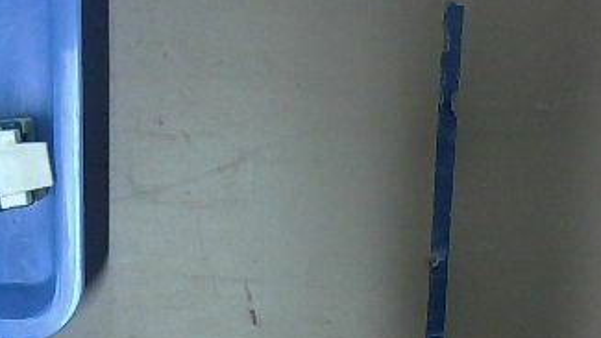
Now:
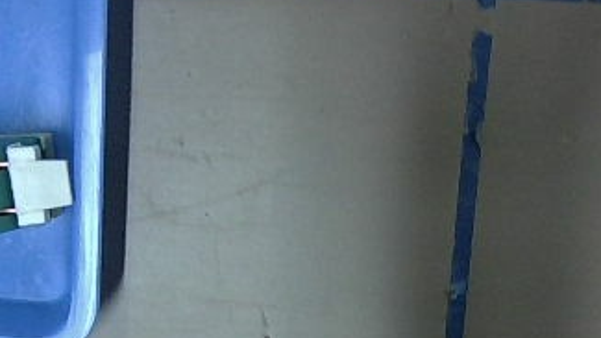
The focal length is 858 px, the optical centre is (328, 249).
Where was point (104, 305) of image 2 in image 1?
[89, 284]
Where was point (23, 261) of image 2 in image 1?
[8, 243]
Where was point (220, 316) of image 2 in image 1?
[207, 293]
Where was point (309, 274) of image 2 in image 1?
[292, 248]
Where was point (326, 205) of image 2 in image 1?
[306, 180]
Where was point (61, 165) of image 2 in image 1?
[41, 147]
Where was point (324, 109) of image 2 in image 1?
[300, 85]
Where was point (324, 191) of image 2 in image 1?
[303, 165]
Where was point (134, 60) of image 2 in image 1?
[111, 42]
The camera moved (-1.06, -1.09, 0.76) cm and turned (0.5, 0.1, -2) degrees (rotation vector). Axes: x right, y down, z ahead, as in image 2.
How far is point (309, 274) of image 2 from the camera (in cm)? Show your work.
Same point in image 1: (292, 248)
Lens distortion: small
Corrected for the turn = (292, 248) rotated by (-0.5, -0.1, 2) degrees = (290, 254)
Disparity in y = 254 − 274 = -20 px
Pixels from centre = 254 − 249 = 5 px
Depth = (focal length × move down − pixels from centre × move ahead) / disparity = (858 × (-1.09) − 5 × 0.76) / (-20) = (-935.22 − 3.8) / (-20) = -939.02 / (-20) = 47.0 cm
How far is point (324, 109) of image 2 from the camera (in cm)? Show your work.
Same point in image 1: (300, 85)
Lens distortion: small
Corrected for the turn = (300, 85) rotated by (-0.5, -0.1, 2) degrees = (304, 92)
Disparity in x = 304 − 324 = -20 px
Pixels from centre = 304 − 328 = -24 px
Depth = (focal length × move right − pixels from centre × move ahead) / disparity = (858 × (-1.06) − (-24) × 0.76) / (-20) = (-909.48 − (-18.24)) / (-20) = -891.24 / (-20) = 44.6 cm
